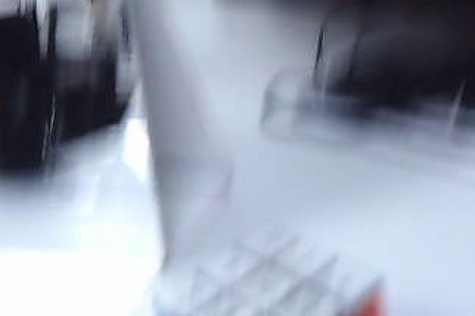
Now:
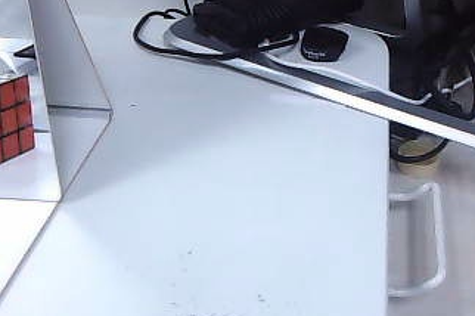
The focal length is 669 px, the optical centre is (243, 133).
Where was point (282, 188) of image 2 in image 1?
[444, 263]
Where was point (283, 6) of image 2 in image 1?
[436, 57]
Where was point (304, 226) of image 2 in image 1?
out of view
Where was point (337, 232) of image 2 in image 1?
out of view
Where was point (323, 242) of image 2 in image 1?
out of view
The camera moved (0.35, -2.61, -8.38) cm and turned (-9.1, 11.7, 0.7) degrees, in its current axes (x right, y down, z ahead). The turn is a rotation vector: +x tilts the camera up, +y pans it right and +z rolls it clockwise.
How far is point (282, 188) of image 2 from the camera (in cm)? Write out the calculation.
In image 1: (444, 263)
Lens distortion: small
With the camera's turn undone = (444, 263) rotated by (9.1, -11.7, -0.7) degrees = (300, 150)
Disparity in y = 150 - 188 = -38 px
Pixels from centre = 150 - 133 = 17 px
Depth = (focal length * move down - pixels from centre * move ahead) / disparity = (669 * (-2.61) - 17 * (-8.38)) / (-38) = (-1746.09 - (-142.46)) / (-38) = -1603.63 / (-38) = 42.2 cm
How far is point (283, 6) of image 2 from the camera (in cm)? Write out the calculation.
In image 1: (436, 57)
Lens distortion: small
With the camera's turn undone = (436, 57) rotated by (9.1, -11.7, -0.7) degrees = (296, -50)
Disparity in y = -50 - 6 = -56 px
Pixels from centre = -50 - 133 = -183 px
Depth = (focal length * move down - pixels from centre * move ahead) / disparity = (669 * (-2.61) - (-183) * (-8.38)) / (-56) = (-1746.09 - 1533.54) / (-56) = -3279.63 / (-56) = 58.6 cm
